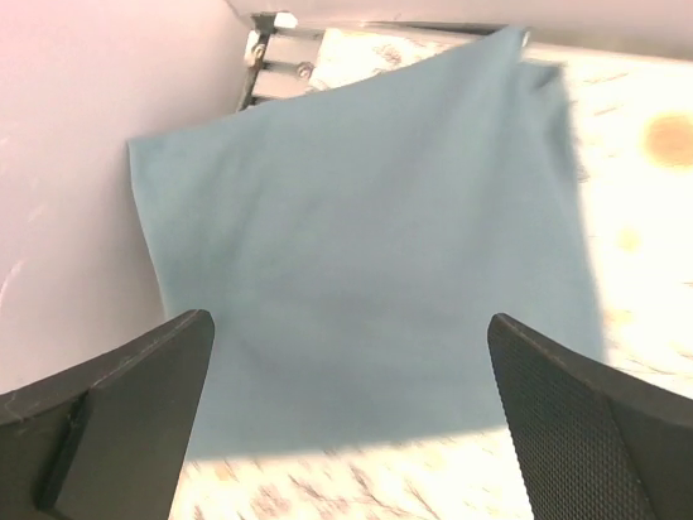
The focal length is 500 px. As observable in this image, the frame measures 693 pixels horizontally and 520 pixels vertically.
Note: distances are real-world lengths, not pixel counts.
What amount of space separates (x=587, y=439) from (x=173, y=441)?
0.300ft

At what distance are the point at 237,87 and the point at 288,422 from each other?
25.4 cm

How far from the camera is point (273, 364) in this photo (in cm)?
31.8

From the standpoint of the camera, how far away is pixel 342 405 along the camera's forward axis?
30.5 cm

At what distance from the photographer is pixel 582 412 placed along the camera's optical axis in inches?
3.43

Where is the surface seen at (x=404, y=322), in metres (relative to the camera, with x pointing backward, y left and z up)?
(-0.305, -0.036, -0.038)

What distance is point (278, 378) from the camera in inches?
12.45

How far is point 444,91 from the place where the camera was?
320mm

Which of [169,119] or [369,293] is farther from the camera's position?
[169,119]

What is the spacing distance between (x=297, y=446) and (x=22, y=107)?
0.237m

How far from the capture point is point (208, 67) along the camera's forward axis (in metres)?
0.362

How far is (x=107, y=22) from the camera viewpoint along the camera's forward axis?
0.272 m

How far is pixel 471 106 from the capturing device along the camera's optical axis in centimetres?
32.0

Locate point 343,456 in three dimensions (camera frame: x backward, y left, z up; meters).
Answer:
(-0.300, 0.002, -0.119)

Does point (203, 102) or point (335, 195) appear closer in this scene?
point (335, 195)

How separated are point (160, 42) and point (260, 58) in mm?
84

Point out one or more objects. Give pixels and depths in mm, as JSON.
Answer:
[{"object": "folded grey-blue t-shirt", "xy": [361, 221], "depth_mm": 314}]

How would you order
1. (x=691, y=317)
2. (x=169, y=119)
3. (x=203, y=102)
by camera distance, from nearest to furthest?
(x=691, y=317) < (x=169, y=119) < (x=203, y=102)
